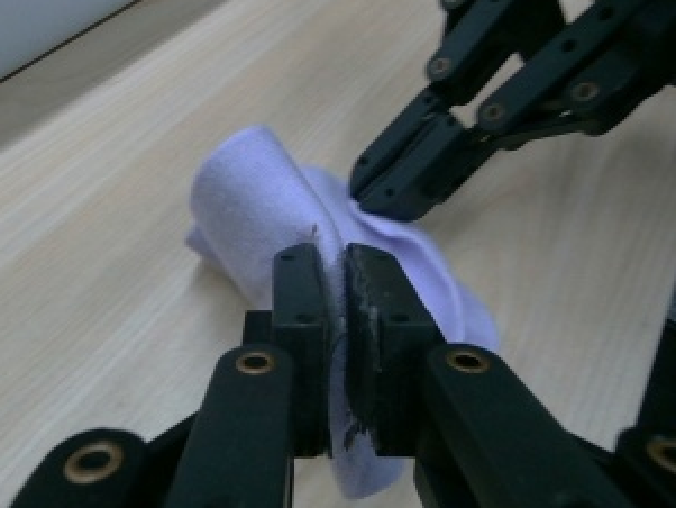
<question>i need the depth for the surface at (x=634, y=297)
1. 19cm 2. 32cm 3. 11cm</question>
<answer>1. 19cm</answer>
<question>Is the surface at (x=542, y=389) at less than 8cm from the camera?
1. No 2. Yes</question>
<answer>1. No</answer>
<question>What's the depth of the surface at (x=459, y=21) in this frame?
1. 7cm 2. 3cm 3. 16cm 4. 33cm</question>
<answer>3. 16cm</answer>
